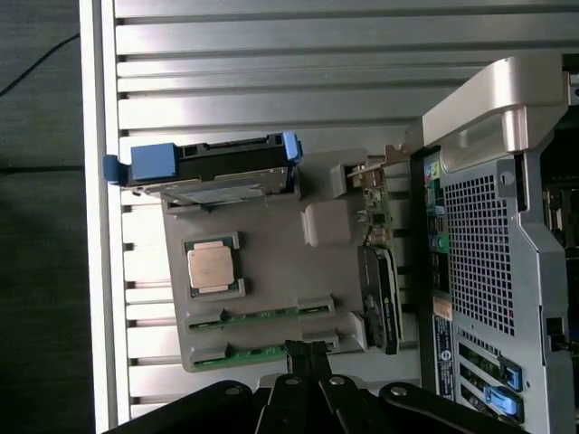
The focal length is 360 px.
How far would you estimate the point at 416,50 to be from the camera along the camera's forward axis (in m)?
0.386

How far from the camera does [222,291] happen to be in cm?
35.1

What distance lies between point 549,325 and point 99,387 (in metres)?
0.400

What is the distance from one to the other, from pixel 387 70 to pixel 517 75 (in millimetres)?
190

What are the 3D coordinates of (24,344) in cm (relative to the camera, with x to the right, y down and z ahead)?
(-89.4, 41.6, 119.2)

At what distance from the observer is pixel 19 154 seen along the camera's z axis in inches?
47.99

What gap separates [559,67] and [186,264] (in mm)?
334

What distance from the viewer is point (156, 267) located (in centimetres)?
36.9

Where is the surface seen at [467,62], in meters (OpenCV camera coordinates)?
(0.196, -0.174, 0.387)

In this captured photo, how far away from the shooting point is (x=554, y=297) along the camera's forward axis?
20.9 cm

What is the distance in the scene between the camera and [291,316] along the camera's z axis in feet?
1.180

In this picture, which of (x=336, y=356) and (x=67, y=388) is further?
(x=67, y=388)

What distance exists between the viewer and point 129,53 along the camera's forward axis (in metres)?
0.375

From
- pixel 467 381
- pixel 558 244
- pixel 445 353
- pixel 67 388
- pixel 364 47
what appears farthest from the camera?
pixel 67 388

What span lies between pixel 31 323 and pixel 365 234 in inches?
52.00

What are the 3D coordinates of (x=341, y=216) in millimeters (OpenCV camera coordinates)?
(34, -3, 230)

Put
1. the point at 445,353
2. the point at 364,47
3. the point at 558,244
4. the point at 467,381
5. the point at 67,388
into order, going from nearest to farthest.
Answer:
1. the point at 558,244
2. the point at 467,381
3. the point at 445,353
4. the point at 364,47
5. the point at 67,388

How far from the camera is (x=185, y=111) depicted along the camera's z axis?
1.232 feet

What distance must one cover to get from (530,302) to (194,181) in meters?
0.220

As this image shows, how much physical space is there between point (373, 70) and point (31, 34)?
4.605 feet

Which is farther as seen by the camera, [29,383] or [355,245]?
[29,383]

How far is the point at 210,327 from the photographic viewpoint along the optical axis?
1.106 ft

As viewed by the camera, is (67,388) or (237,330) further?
(67,388)
